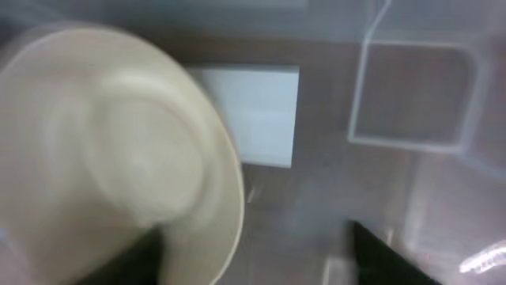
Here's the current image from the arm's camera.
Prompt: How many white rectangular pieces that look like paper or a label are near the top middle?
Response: Just one.

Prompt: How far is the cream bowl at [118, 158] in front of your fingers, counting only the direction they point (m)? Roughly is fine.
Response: About 0.12m.

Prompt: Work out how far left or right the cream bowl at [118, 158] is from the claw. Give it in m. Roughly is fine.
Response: 0.11m left.

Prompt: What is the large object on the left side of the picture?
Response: It is a cream-coloured round dish that looks like a bowl or plate.

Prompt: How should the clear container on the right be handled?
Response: Grip it gently by its edge.

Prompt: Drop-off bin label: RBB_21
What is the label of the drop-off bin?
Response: The drop-off bin is labelled RBB_21.

